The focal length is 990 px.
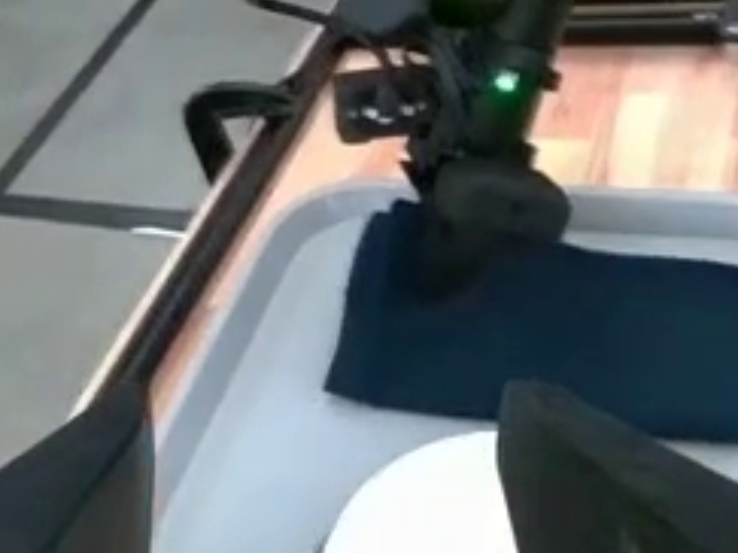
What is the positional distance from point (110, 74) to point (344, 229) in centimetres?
220.8

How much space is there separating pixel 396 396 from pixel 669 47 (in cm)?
36.2

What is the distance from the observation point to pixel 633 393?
555 millimetres

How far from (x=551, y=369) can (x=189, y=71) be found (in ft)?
7.29

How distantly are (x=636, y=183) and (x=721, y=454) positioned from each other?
211 mm

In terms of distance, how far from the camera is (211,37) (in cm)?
272.2

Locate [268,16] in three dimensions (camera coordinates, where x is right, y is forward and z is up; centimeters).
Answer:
(-28.5, 272.2, 72.5)

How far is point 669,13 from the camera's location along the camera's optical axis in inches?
30.25

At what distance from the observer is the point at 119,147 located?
2446 mm

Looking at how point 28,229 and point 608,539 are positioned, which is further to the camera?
point 28,229

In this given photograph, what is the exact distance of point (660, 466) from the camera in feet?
0.29

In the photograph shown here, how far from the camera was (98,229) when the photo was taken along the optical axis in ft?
7.32

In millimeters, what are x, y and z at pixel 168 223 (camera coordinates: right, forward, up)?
(-457, 2191, 121)

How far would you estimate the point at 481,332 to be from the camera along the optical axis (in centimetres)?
60.4

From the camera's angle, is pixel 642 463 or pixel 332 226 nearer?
pixel 642 463

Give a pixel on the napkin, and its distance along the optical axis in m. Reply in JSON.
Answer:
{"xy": [605, 347], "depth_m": 0.578}

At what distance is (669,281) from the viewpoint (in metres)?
0.59

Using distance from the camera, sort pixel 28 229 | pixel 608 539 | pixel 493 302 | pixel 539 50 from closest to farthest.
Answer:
pixel 608 539, pixel 539 50, pixel 493 302, pixel 28 229
